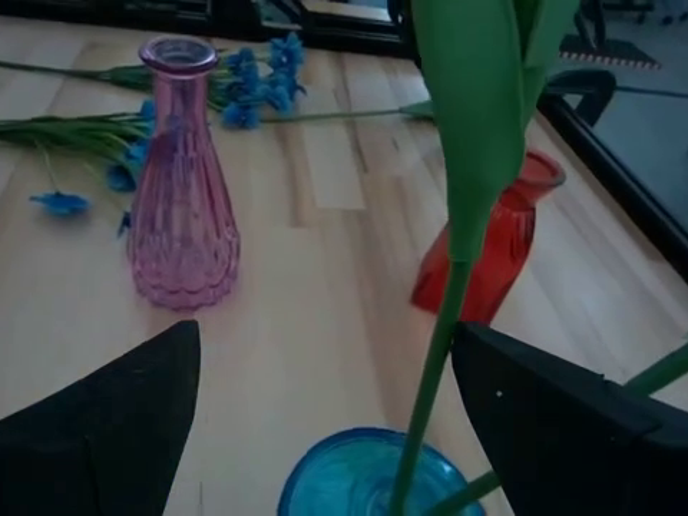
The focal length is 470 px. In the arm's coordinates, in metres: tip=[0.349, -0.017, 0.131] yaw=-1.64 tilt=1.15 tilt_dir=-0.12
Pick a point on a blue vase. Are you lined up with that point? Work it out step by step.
Blue vase: at (343, 478)
Where the gripper would land if lowered vertically: (297, 453)
Error right in the image ≈ 0.014 m
Error up in the image ≈ -0.008 m
Image right, in the arm's axes = (cos(yaw), sin(yaw)) = (cos(-1.64), sin(-1.64)) = (-0.069, -0.998)
Image up, in the arm's axes = (-sin(yaw), cos(yaw)) = (0.998, -0.069)
Move = error right × image right + error up × image up = 0.014 × (-0.069, -0.998) + (-0.008) × (0.998, -0.069) = (-0.009, -0.013) m
New position = tip + move = (0.349, -0.017) + (-0.009, -0.013) = (0.340, -0.030) m
Distance to move = √((-0.009)² + (-0.013)²) = 0.016 m
Lined up (within 0.02 m)? 0.016 < 0.02, so yes
